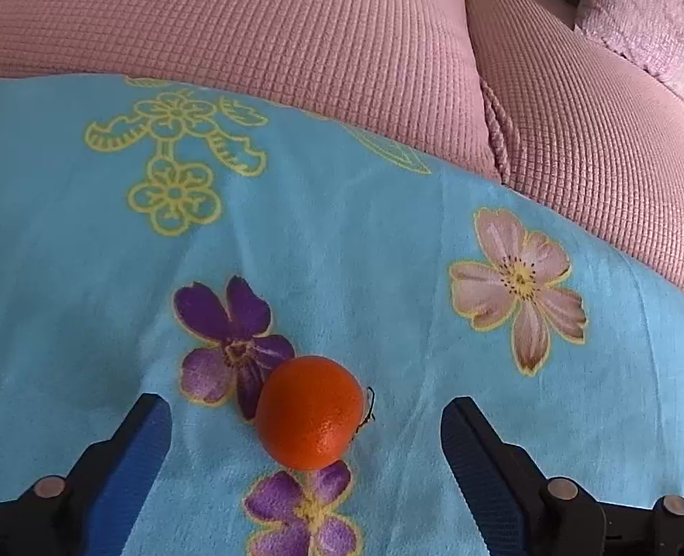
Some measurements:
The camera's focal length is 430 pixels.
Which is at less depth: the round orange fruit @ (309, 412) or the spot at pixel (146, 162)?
The round orange fruit @ (309, 412)
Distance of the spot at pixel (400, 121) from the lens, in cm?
26.5 centimeters
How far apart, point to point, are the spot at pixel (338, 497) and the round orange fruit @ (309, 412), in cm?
4.1 centimeters
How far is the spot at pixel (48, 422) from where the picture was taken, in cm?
10.9 centimeters
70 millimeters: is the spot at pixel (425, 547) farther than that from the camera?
Yes
